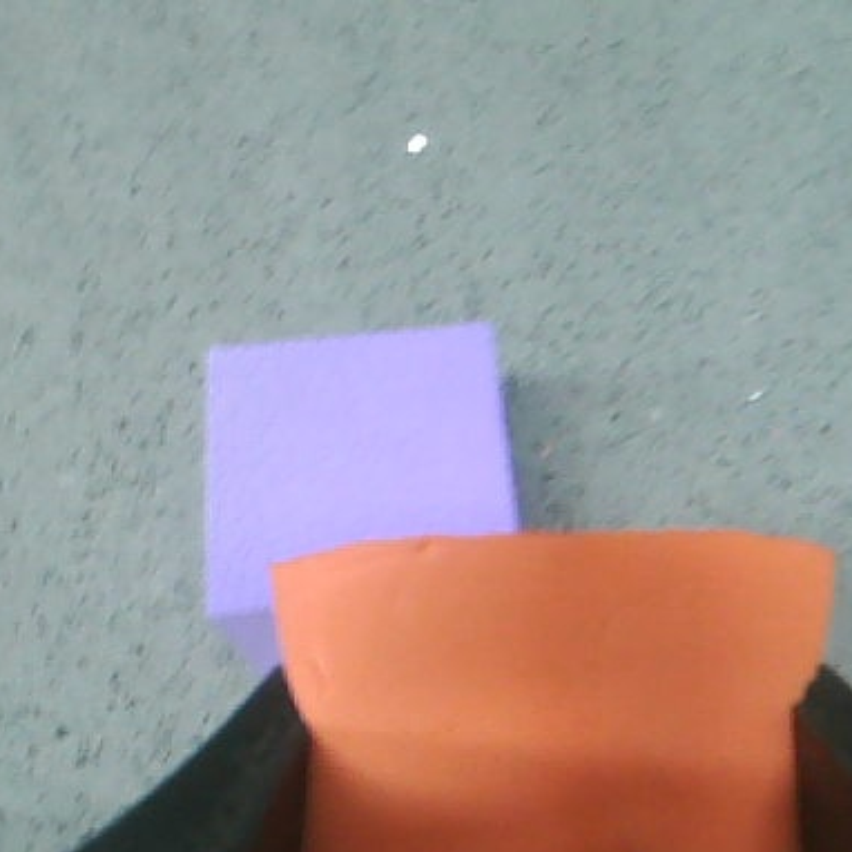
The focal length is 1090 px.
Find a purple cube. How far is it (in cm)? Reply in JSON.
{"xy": [362, 436], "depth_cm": 22.1}
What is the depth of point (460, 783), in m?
0.102
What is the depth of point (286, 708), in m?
0.106
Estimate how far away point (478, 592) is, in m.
0.104
